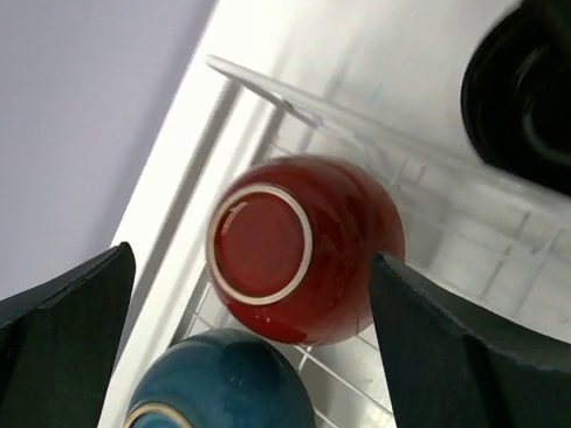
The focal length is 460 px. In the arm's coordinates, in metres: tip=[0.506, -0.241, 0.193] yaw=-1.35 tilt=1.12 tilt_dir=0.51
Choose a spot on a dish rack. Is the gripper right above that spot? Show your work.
Dish rack: at (542, 259)
Going straight down, the gripper lands at: (345, 268)
Offset right in the image ≈ 0.083 m
Offset up in the image ≈ 0.007 m
Image right, in the arm's axes = (cos(yaw), sin(yaw)) = (cos(-1.35), sin(-1.35)) = (0.219, -0.976)
Image up, in the arm's axes = (-sin(yaw), cos(yaw)) = (0.976, 0.219)
Move = offset right · image right + offset up · image up = 0.083 · (0.219, -0.976) + 0.007 · (0.976, 0.219) = (0.025, -0.079) m
Goal = tip + move = (0.506, -0.241) + (0.025, -0.079) = (0.531, -0.320) m
Distance to move = √(0.025² + (-0.079)²) = 0.083 m
Lined up (within 0.02 m)? 0.083 ≥ 0.02, so no
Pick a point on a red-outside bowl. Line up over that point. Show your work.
Red-outside bowl: at (297, 229)
Going straight down, the gripper lands at: (345, 268)
Offset right in the image ≈ -0.018 m
Offset up in the image ≈ 0.018 m
Image right, in the arm's axes = (cos(yaw), sin(yaw)) = (cos(-1.35), sin(-1.35)) = (0.219, -0.976)
Image up, in the arm's axes = (-sin(yaw), cos(yaw)) = (0.976, 0.219)
Move = offset right · image right + offset up · image up = -0.018 · (0.219, -0.976) + 0.018 · (0.976, 0.219) = (0.014, 0.022) m
Goal = tip + move = (0.506, -0.241) + (0.014, 0.022) = (0.520, -0.219) m
Distance to move = √(0.014² + 0.022²) = 0.026 m
Lined up to begin with (within 0.02 m)? 0.026 ≥ 0.02, so no
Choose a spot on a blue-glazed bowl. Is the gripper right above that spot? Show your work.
Blue-glazed bowl: at (221, 414)
Going straight down, the gripper lands at: (345, 268)
Offset right in the image ≈ -0.068 m
Offset up in the image ≈ -0.075 m
Image right, in the arm's axes = (cos(yaw), sin(yaw)) = (cos(-1.35), sin(-1.35)) = (0.219, -0.976)
Image up, in the arm's axes = (-sin(yaw), cos(yaw)) = (0.976, 0.219)
Move = offset right · image right + offset up · image up = -0.068 · (0.219, -0.976) + (-0.075) · (0.976, 0.219) = (-0.088, 0.050) m
Goal = tip + move = (0.506, -0.241) + (-0.088, 0.050) = (0.418, -0.191) m
Distance to move = √((-0.088)² + 0.050²) = 0.101 m
Lined up (within 0.02 m)? 0.101 ≥ 0.02, so no
